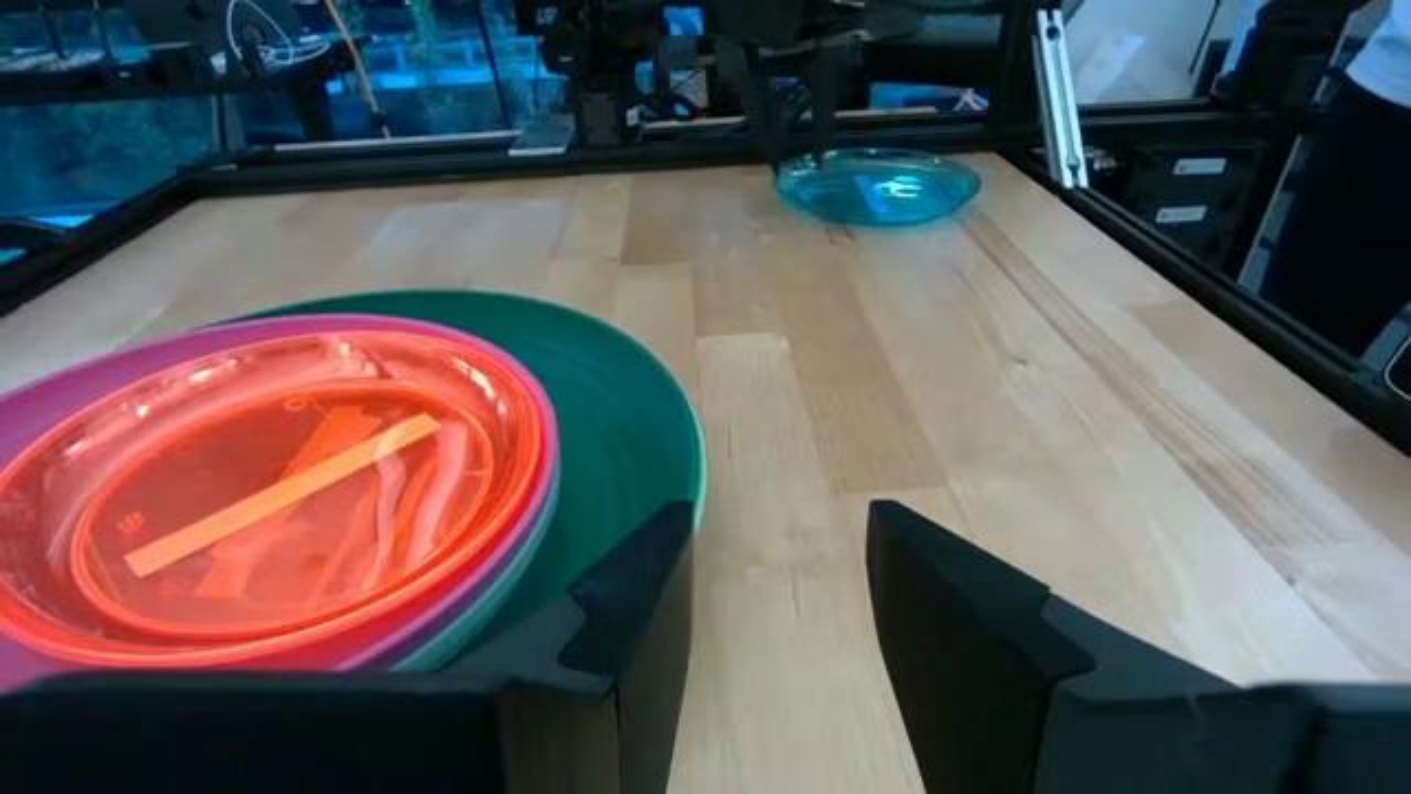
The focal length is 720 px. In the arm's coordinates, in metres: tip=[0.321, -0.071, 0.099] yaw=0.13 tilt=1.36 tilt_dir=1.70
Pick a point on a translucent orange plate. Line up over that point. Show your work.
Translucent orange plate: pixel (278, 508)
Going straight down, the gripper lands: below the picture
Gap right in the picture ≈ -0.148 m
Gap up in the picture ≈ 0.088 m
Picture right, in the arm's axes = (cos(yaw), sin(yaw)) = (cos(0.13), sin(0.13)) = (0.992, 0.130)
Picture up, in the arm's axes = (-sin(yaw), cos(yaw)) = (-0.130, 0.992)
Move = gap right × picture right + gap up × picture up = -0.148 × (0.992, 0.130) + 0.088 × (-0.130, 0.992) = (-0.158, 0.068) m
Target = tip + move = (0.321, -0.071) + (-0.158, 0.068) = (0.163, -0.003) m
Distance to move = √((-0.158)² + 0.068²) = 0.172 m
Lined up before the move (within 0.02 m)? 0.172 ≥ 0.02, so no
